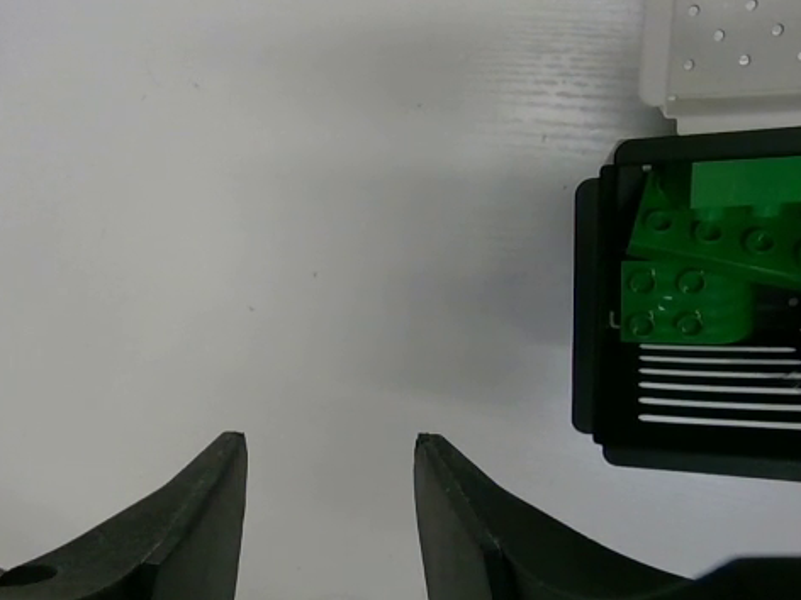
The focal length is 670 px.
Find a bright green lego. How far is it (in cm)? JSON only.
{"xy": [674, 304], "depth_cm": 24.0}
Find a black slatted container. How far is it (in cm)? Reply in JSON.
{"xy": [772, 405], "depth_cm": 19.2}
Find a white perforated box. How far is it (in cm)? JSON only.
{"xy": [757, 41], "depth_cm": 22.1}
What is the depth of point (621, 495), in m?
0.295
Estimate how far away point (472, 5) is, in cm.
25.4
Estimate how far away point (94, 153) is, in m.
0.344
